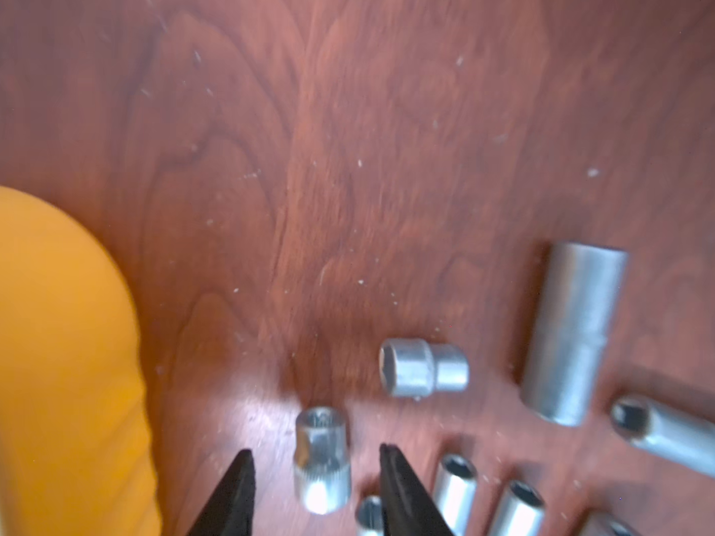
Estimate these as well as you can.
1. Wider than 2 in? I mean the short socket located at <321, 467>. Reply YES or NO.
NO
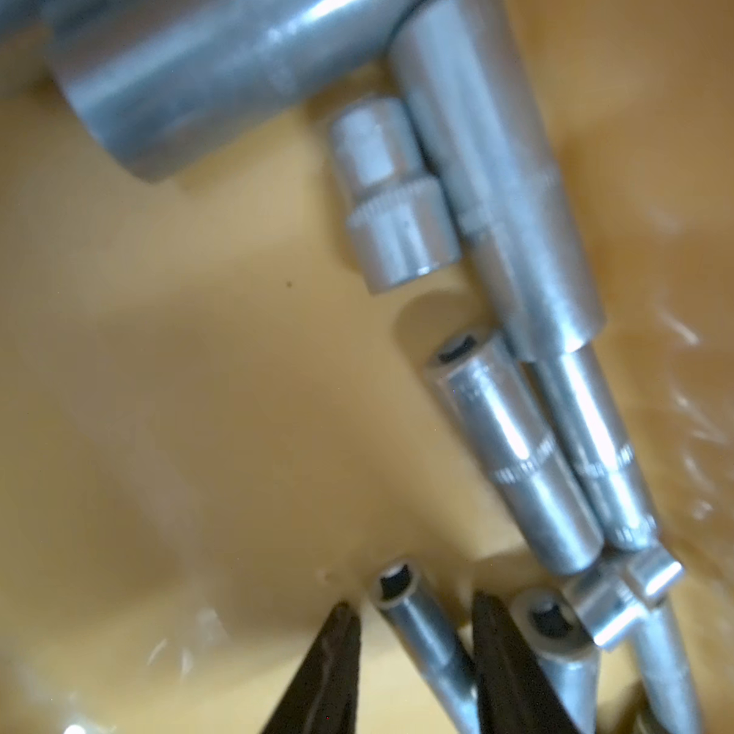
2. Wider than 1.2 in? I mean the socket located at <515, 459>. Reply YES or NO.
NO
